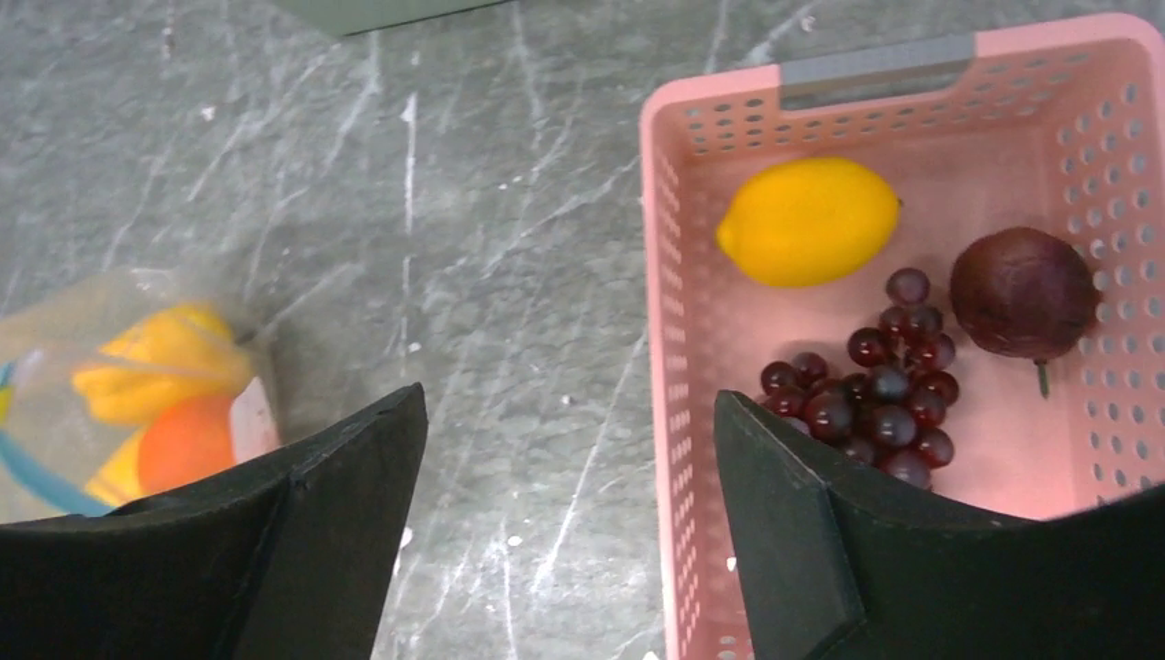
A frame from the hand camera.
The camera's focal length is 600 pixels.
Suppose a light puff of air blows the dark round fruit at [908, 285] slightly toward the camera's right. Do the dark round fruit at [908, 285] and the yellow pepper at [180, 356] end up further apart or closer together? Further apart
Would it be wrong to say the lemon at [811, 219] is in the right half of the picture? No
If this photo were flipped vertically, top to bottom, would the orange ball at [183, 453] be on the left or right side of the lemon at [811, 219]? Left
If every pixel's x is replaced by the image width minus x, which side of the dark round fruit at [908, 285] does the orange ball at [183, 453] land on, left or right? Right
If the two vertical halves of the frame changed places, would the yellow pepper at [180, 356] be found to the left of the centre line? No
